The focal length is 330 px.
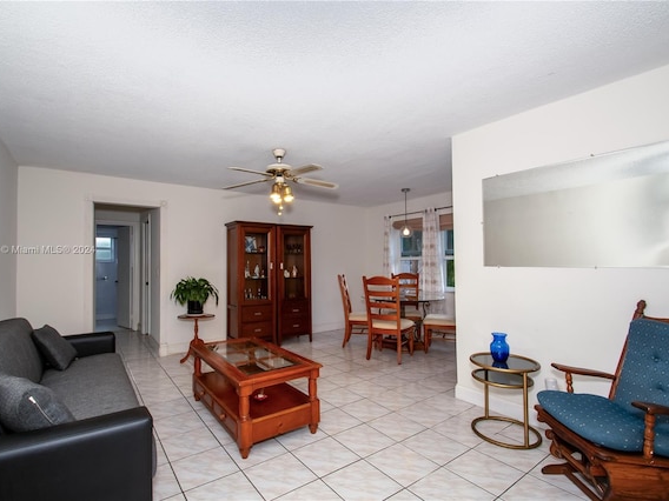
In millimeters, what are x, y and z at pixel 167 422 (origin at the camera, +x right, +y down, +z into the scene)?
(-1289, 1332, 2500)

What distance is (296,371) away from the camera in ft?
7.64

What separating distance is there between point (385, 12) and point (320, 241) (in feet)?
15.1

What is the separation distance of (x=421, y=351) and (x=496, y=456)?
2614 millimetres

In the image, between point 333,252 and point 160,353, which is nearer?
point 160,353

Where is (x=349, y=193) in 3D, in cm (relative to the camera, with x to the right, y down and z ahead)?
(23, -92, 535)

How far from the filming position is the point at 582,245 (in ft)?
7.68

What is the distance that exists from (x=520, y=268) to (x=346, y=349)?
2.77 metres

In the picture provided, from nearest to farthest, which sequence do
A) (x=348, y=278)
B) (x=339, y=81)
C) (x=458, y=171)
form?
(x=339, y=81)
(x=458, y=171)
(x=348, y=278)

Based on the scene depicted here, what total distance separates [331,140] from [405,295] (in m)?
2.79

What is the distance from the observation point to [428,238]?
5.50 metres

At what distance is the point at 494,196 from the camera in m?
2.79

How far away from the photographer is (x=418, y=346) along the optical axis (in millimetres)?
4819

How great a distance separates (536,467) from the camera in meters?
2.03

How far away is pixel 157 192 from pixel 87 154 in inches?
45.6

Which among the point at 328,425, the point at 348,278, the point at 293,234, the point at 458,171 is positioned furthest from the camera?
the point at 348,278

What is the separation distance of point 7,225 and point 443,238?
5534 mm

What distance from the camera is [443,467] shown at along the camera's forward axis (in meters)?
2.01

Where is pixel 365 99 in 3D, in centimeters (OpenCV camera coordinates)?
(21, -105, 229)

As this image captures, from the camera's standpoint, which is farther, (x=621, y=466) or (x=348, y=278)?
(x=348, y=278)

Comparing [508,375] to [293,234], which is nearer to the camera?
[508,375]

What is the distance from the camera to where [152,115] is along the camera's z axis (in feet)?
7.97

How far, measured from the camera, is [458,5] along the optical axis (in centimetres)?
147
